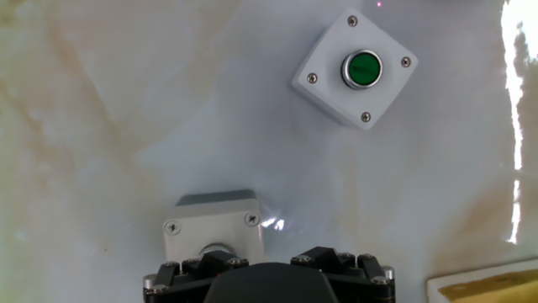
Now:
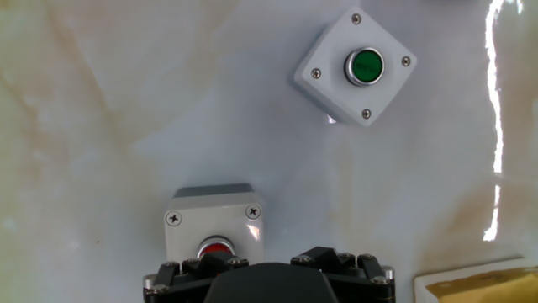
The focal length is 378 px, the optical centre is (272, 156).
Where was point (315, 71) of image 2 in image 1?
[311, 75]
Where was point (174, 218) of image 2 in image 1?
[173, 227]
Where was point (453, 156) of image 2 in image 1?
[464, 156]
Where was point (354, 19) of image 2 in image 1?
[350, 22]
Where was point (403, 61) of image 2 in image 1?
[403, 61]
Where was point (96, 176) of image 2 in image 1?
[101, 186]
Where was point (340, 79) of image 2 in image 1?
[337, 83]
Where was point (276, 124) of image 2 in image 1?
[277, 128]
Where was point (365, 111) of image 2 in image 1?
[364, 114]
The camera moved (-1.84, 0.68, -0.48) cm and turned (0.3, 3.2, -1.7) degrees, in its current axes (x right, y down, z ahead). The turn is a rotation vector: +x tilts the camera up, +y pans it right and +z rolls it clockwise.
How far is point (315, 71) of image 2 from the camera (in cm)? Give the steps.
In image 1: (311, 75)
Lens distortion: small
Without the rotation = (311, 75) rotated by (-0.3, -3.2, 1.7) degrees = (292, 78)
Parallax in x = 292 − 315 = -23 px
Pixels from centre = 292 − 272 = 20 px
Depth = (focal length × move right − pixels from centre × move ahead) / parallax = (378 × (-1.84) − 20 × (-0.48)) / (-23) = (-695.52 − (-9.6)) / (-23) = -685.92 / (-23) = 29.8 cm
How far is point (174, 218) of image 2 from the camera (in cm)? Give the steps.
In image 1: (173, 227)
Lens distortion: small
Without the rotation = (173, 227) rotated by (-0.3, -3.2, 1.7) degrees = (148, 227)
Parallax in x = 148 − 174 = -26 px
Pixels from centre = 148 − 272 = -124 px
Depth = (focal length × move right − pixels from centre × move ahead) / parallax = (378 × (-1.84) − (-124) × (-0.48)) / (-26) = (-695.52 − 59.52) / (-26) = -755.04 / (-26) = 29.0 cm
